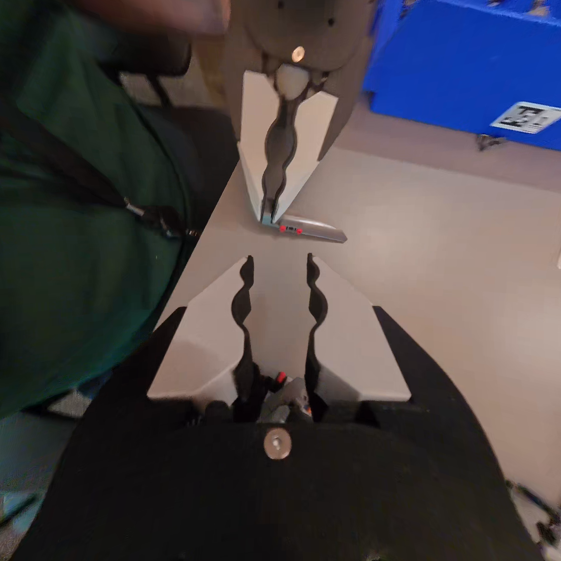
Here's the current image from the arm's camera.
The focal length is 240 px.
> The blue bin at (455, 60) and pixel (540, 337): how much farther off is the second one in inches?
~1.9in.
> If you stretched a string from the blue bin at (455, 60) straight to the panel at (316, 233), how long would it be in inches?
~6.4in.
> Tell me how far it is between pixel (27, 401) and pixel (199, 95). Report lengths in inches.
~51.4in.
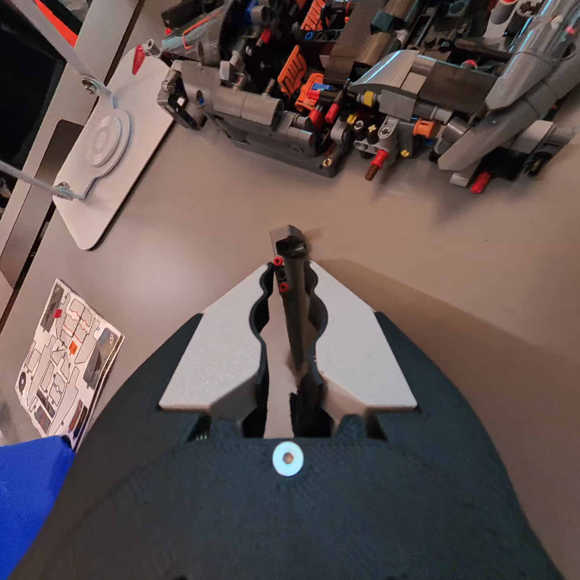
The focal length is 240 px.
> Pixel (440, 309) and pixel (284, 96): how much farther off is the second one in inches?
~1.3in.
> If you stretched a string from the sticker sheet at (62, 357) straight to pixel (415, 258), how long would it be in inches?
~14.1in.
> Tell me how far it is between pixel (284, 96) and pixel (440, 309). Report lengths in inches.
~6.4in.
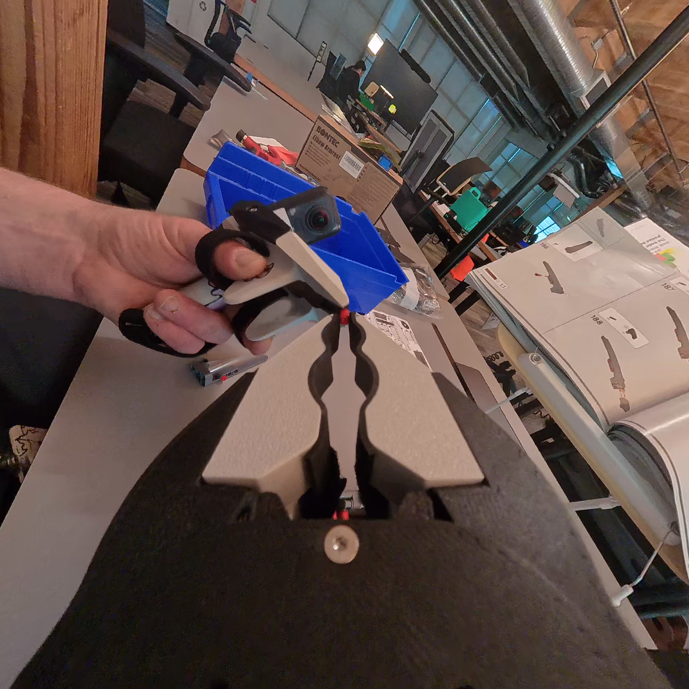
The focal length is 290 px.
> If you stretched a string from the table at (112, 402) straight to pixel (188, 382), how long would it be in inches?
~2.3in.
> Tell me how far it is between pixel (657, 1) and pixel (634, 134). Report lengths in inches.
~96.8in.
